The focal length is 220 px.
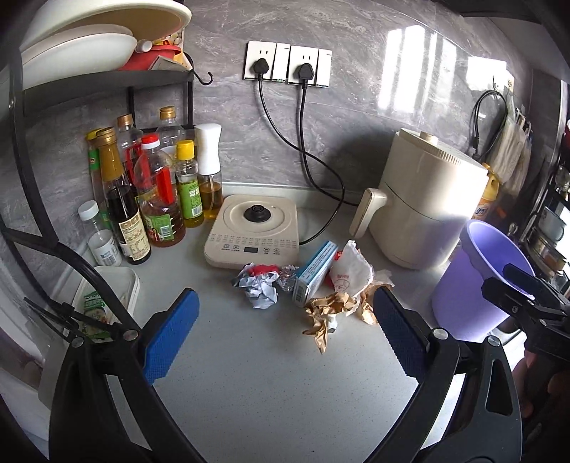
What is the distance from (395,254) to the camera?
15.84 inches

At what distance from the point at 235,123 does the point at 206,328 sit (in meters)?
0.406

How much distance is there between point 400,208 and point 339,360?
0.288 m

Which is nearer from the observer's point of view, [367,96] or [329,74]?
[329,74]

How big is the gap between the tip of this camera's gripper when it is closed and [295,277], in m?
0.173

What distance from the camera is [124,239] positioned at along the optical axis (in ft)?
0.999

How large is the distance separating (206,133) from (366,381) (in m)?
0.488

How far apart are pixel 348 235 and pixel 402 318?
42.0 centimetres

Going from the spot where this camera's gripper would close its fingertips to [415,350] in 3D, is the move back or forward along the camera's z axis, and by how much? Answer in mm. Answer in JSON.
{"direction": "back", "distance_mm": 69}

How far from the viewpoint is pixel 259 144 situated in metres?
0.468

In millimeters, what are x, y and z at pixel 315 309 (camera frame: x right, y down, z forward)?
(44, 113, 291)

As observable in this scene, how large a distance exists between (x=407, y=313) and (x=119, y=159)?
0.383m

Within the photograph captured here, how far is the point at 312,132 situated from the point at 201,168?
255 millimetres

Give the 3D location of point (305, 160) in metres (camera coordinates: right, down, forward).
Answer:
(0.049, -0.157, 0.490)

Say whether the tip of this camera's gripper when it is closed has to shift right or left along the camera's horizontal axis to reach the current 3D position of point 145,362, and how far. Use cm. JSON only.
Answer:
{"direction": "left", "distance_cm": 4.8}

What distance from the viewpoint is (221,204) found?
490 mm

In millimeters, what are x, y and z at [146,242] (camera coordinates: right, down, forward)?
(-258, 26, 354)

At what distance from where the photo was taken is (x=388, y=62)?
34.6cm

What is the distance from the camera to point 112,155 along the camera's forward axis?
0.785ft

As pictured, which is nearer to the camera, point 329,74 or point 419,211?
point 419,211

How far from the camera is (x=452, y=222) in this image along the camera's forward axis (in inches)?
12.77

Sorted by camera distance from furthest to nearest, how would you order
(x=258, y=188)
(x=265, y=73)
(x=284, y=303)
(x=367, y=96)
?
(x=258, y=188) > (x=367, y=96) > (x=265, y=73) > (x=284, y=303)

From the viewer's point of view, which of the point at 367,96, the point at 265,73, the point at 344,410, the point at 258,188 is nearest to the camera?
the point at 344,410

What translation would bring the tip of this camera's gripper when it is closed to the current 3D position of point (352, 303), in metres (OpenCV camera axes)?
(0.092, 0.066, 0.143)

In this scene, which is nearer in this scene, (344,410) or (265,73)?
(344,410)

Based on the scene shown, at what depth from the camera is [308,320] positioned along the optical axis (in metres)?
0.310

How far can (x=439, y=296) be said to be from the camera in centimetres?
30.8
